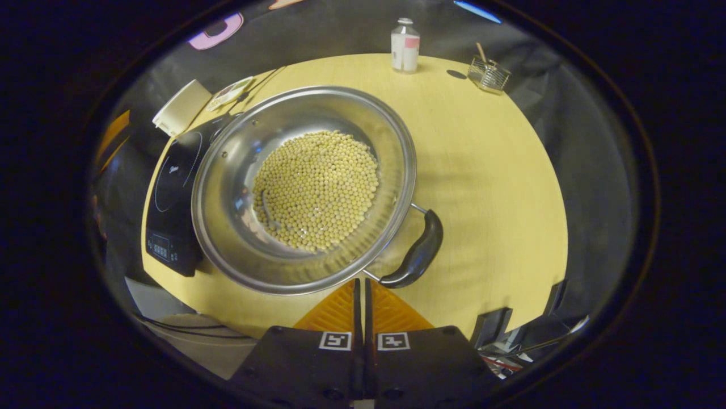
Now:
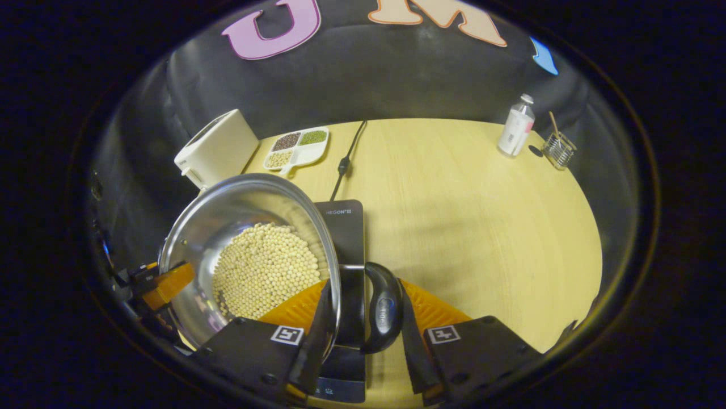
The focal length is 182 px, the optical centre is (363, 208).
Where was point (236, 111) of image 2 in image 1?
[194, 80]
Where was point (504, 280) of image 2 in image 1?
[320, 166]
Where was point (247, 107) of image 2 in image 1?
[204, 76]
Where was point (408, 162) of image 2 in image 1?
[291, 89]
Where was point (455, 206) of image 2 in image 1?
hidden
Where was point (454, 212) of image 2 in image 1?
hidden
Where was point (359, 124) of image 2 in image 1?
[280, 70]
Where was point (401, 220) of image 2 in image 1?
hidden
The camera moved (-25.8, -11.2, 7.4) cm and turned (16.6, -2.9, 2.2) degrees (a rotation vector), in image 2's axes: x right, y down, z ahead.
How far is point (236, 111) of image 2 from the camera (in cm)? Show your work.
Same point in image 1: (194, 80)
Lens distortion: too large to triangulate
Estimated depth ~ 29.4 cm
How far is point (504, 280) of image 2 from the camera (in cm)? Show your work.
Same point in image 1: (320, 166)
Lens distortion: too large to triangulate
Estimated depth ~ 19.0 cm
